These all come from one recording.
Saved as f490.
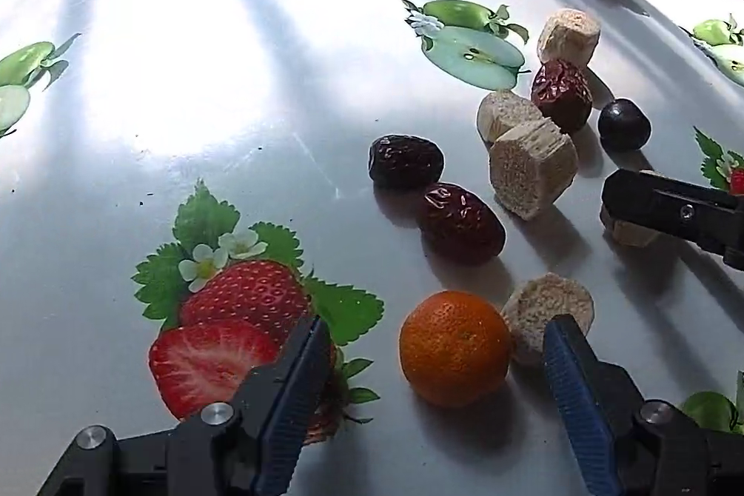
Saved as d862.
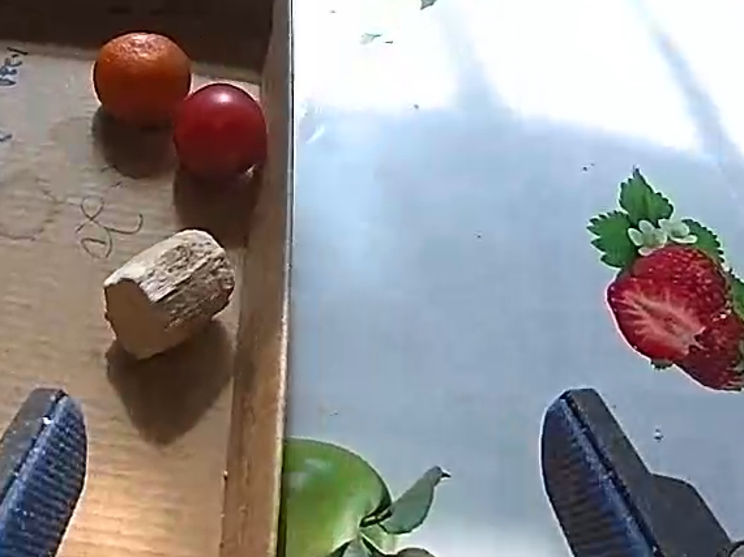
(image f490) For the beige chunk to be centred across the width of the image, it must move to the left.
